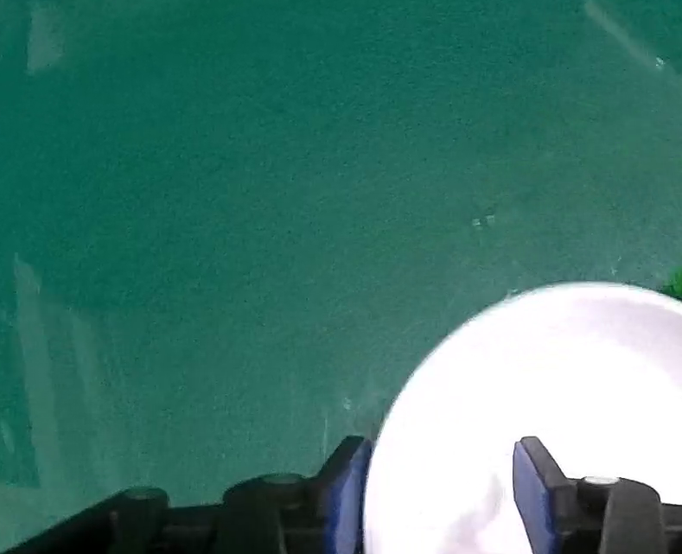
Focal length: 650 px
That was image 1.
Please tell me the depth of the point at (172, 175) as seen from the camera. 24.8cm.
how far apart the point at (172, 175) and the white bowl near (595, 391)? 17.9cm.
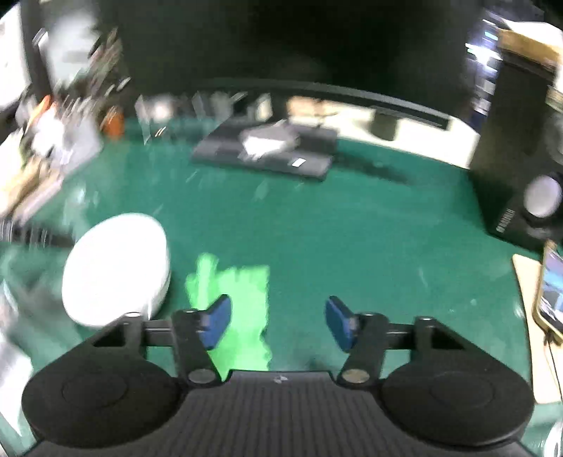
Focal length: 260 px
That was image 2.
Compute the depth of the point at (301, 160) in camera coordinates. 36.2cm.
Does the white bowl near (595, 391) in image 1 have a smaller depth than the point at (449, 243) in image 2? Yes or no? Yes.
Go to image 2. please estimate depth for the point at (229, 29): 27.4cm.
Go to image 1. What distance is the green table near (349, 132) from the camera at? 24.9cm.
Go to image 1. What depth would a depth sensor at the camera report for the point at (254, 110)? 25.8cm.
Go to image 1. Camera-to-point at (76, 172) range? 25.3cm.
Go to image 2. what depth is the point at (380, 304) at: 21.7cm.
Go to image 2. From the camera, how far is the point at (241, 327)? 20.4cm.
